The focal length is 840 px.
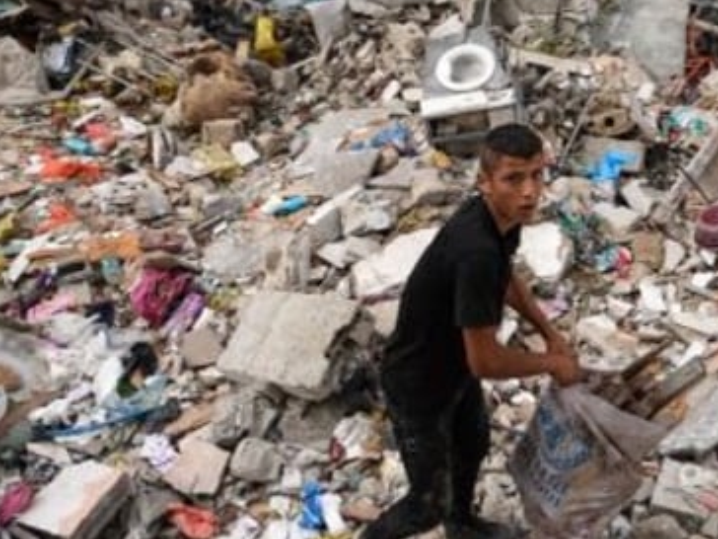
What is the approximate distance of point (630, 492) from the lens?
282 cm

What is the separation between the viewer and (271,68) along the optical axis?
757 centimetres

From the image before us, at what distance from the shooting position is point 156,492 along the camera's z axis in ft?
12.5

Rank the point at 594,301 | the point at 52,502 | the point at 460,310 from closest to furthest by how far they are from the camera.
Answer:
the point at 460,310, the point at 52,502, the point at 594,301

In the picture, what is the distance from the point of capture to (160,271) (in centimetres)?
510

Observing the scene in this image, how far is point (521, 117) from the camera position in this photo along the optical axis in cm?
575

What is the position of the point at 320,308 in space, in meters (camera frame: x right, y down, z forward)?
(-0.17, 0.18, 4.13)

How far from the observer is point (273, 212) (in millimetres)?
5666

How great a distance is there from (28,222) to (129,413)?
2.29m

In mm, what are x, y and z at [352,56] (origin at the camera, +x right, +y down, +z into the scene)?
(-42, -1913, 7452)

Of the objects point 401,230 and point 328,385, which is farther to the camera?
point 401,230

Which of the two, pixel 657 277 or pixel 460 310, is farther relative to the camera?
pixel 657 277

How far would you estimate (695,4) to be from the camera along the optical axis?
291 inches

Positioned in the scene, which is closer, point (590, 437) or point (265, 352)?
point (590, 437)

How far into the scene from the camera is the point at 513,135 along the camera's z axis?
2.23 m

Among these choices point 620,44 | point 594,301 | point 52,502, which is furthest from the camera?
point 620,44

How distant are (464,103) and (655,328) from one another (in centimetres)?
212

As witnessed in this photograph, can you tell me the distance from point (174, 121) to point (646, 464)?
4.78m

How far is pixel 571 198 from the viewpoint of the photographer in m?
5.17

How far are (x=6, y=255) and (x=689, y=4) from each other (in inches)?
223

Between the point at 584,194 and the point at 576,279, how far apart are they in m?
0.76

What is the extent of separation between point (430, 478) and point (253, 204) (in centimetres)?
332

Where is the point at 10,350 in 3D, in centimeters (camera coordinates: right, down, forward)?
(-174, 39, 463)
